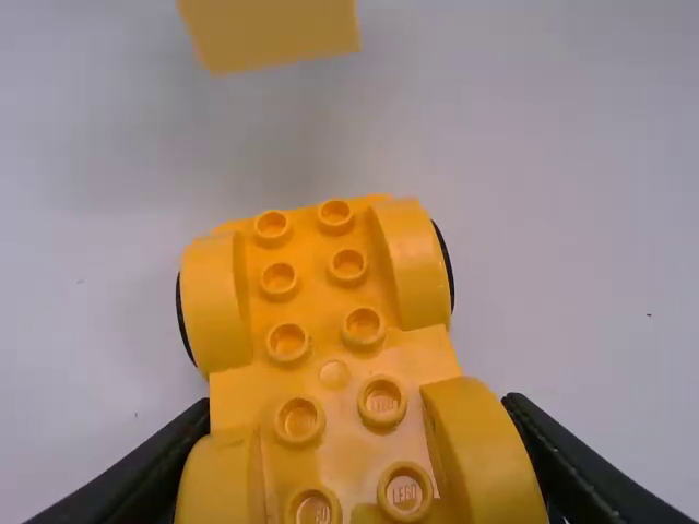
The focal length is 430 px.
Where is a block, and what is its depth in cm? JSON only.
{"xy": [274, 31], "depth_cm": 8.3}
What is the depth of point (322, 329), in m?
0.092
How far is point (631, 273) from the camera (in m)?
0.126
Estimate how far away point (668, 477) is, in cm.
9.5
